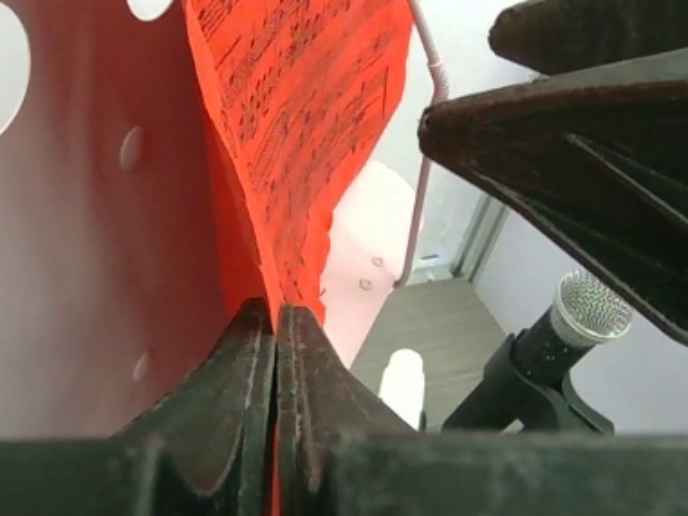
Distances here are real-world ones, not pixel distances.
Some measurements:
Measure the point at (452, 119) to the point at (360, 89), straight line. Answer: Around 7.2 centimetres.
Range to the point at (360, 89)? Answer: Around 25.0 centimetres.
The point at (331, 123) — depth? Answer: Around 23.4 centimetres.
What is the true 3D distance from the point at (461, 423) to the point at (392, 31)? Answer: Around 44.4 centimetres.
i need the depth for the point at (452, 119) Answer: Around 18.4 centimetres.
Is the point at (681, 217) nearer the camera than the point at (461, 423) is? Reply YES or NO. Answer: YES.
